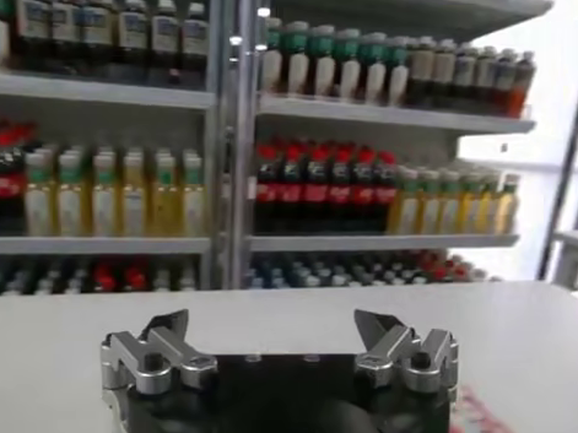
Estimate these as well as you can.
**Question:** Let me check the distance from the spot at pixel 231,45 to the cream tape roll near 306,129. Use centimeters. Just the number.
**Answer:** Cream tape roll not visible

**Question:** Along the viewing direction, how far away is the spot at pixel 514,39? Use centimeters. Just the number.
**Answer:** 185.0

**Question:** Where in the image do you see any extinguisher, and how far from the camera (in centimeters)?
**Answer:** Not in the image

**Question:** What is the direct line distance between the spot at pixel 356,222 and the spot at pixel 75,126? Use centimeters. Just the number.
**Answer:** 87.7

**Question:** Give me the range from the camera to the bottle shelves near 225,172. Use centimeters. Just the number.
**Answer:** 92.4

